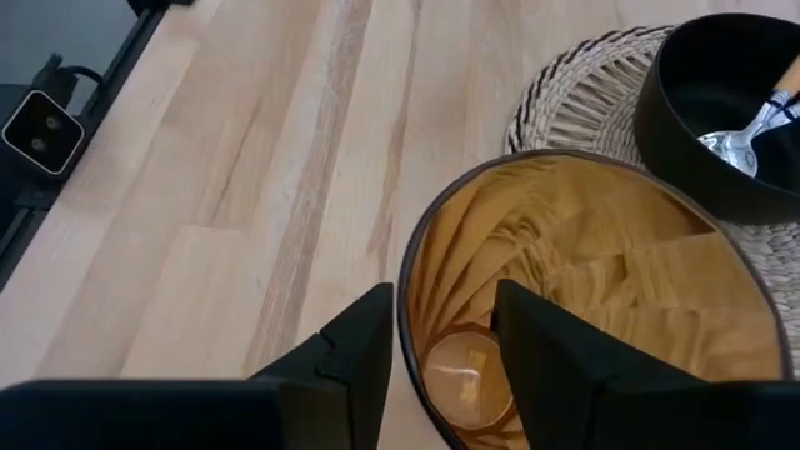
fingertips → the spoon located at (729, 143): 298 mm.
